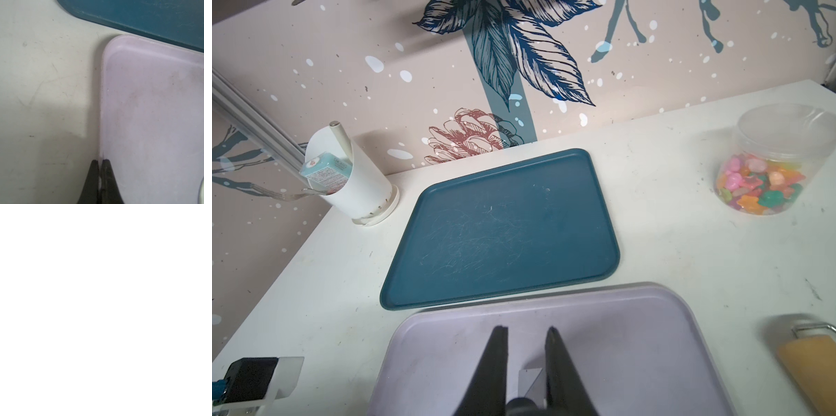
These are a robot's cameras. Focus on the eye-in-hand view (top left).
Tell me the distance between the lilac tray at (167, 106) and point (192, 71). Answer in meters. About 0.062 meters
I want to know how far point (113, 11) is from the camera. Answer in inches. About 4.8 inches
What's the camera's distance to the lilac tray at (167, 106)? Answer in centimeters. About 12.6 centimeters
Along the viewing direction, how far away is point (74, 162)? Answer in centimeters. About 9.6 centimeters
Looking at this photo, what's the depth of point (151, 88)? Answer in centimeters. About 12.3 centimeters
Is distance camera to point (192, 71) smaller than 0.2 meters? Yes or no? Yes
